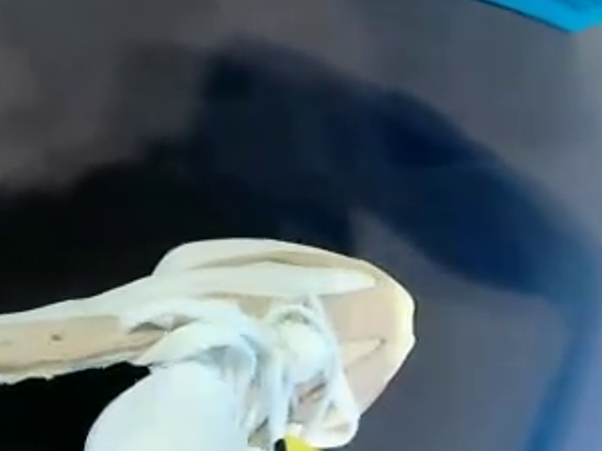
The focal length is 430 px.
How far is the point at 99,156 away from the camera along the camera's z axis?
0.617ft

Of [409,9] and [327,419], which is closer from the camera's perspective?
[327,419]

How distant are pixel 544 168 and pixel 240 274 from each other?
338mm

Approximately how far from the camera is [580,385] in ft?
1.31

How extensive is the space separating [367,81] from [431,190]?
0.278 feet

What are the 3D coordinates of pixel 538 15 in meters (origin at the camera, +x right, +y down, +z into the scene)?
(0.260, -0.235, 0.368)

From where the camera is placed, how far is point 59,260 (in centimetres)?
17.7

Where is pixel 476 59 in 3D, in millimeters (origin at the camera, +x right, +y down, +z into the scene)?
(148, -143, 318)

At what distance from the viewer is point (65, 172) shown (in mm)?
180

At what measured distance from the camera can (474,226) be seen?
0.994 feet

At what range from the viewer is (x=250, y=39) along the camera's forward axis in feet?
0.74

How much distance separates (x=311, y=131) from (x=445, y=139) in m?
0.11

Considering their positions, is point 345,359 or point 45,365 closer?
point 45,365

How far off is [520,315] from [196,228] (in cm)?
28.5

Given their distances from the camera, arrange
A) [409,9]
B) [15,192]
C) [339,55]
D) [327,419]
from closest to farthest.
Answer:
[327,419] → [15,192] → [339,55] → [409,9]

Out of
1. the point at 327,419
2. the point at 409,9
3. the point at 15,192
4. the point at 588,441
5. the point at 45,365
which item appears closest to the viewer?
the point at 45,365

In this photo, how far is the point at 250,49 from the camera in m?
0.23

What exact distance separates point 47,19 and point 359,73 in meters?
0.19

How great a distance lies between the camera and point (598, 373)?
42.7 centimetres

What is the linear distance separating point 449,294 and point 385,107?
0.14 metres

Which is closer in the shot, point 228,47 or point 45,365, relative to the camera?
point 45,365

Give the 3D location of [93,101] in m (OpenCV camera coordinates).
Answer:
(-0.100, -0.065, 0.187)

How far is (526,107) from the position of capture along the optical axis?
350mm
